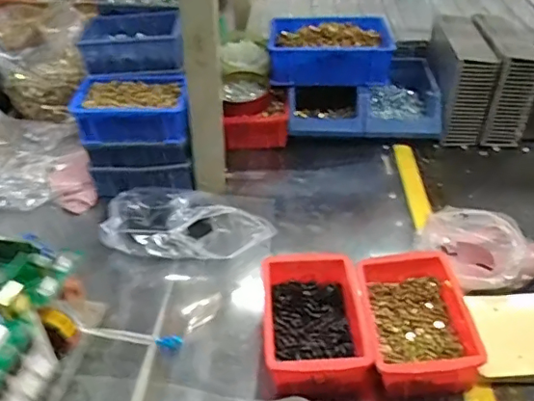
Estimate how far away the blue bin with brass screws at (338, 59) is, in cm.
89.2
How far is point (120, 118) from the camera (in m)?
0.696
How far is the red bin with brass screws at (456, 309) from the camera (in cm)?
53.5
